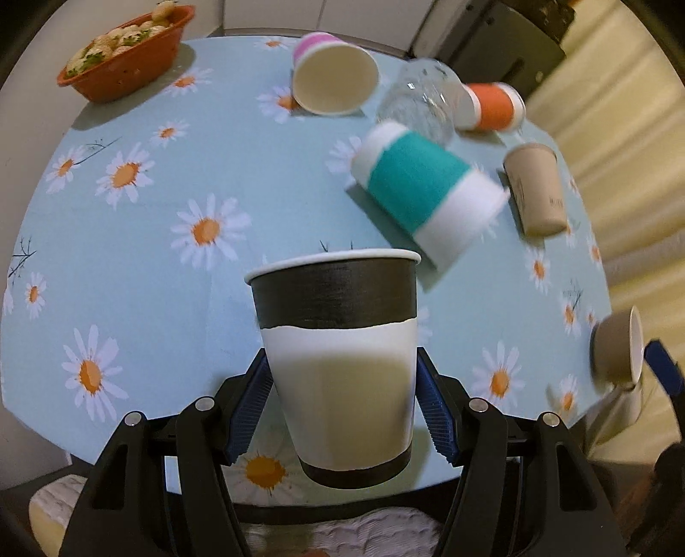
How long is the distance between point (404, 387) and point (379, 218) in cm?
13.1

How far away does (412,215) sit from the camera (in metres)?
0.153

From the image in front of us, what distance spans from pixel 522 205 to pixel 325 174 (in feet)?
0.659

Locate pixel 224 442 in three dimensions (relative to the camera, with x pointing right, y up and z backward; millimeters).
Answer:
(-35, -46, -62)

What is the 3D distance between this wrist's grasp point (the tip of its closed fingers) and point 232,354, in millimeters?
66

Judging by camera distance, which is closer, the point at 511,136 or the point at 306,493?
the point at 306,493

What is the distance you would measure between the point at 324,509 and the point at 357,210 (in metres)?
0.209

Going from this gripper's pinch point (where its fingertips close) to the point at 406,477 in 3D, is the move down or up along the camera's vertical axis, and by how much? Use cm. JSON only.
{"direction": "down", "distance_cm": 9.6}

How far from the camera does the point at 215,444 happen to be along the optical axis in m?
0.061

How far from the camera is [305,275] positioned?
80 millimetres

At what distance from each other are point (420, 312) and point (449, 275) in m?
0.041

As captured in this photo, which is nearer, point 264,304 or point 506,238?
point 264,304

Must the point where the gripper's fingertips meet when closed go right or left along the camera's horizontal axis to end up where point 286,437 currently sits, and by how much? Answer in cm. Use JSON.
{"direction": "left", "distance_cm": 3.4}

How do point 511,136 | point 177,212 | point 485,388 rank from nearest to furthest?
1. point 177,212
2. point 485,388
3. point 511,136

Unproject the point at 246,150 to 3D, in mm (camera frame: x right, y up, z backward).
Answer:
(-76, 107, -178)

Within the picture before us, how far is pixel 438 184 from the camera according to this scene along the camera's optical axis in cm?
13.6

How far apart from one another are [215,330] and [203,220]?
0.075 meters

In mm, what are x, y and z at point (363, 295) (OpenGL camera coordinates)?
(6, -3, -81)

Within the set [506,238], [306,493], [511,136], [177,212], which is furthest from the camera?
[511,136]

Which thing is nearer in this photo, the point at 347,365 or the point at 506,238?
the point at 347,365

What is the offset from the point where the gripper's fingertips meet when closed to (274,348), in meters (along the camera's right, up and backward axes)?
(-0.024, 0.013, 0.041)

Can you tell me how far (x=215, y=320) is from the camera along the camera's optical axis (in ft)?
0.471

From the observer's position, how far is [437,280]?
0.617 ft

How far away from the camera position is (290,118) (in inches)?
7.76

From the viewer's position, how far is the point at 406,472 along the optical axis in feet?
0.474

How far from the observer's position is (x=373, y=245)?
7.17 inches

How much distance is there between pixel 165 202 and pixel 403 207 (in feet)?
0.544
